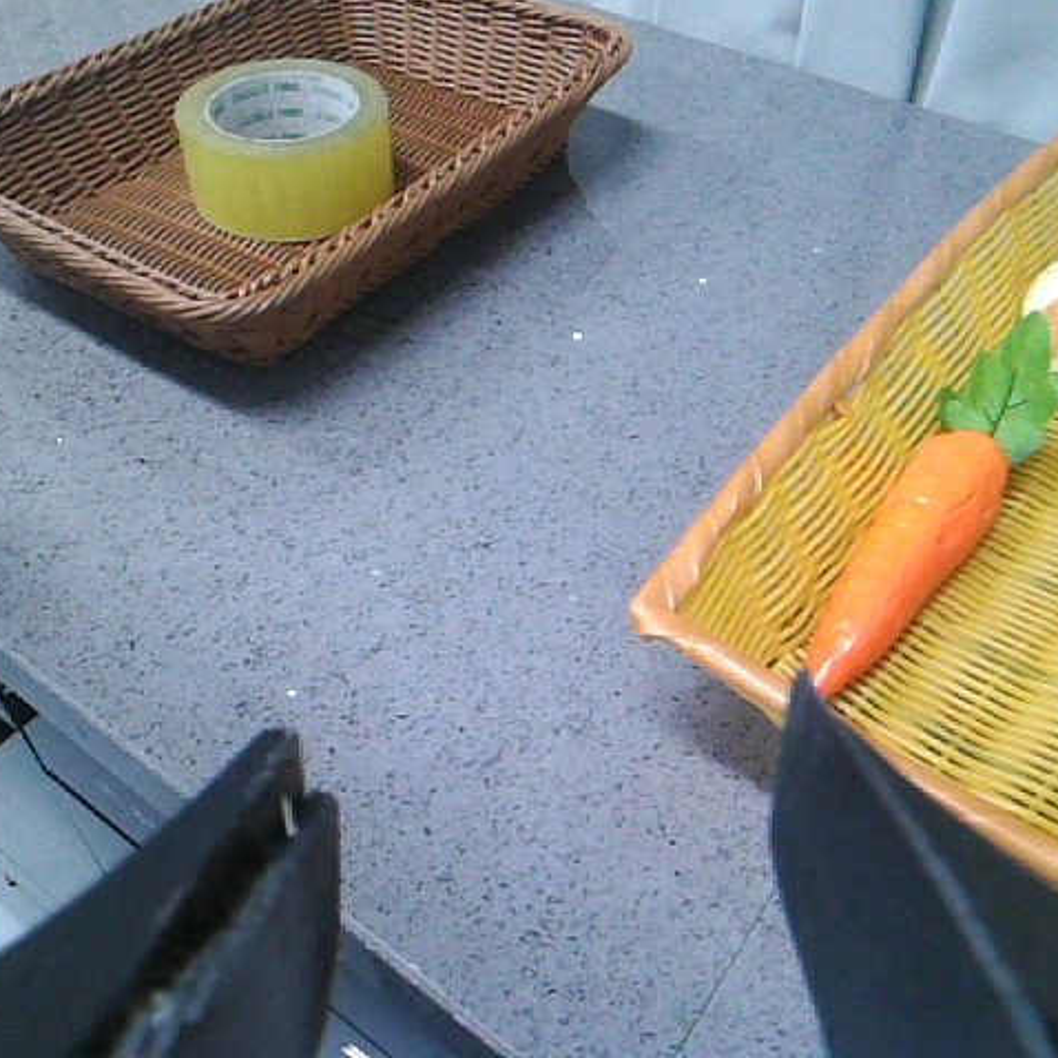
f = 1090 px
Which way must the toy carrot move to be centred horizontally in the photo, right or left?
Left.
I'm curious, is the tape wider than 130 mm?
No.
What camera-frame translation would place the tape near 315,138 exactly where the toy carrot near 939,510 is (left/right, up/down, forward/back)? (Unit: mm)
Right by 260 mm; down by 185 mm; back by 138 mm.
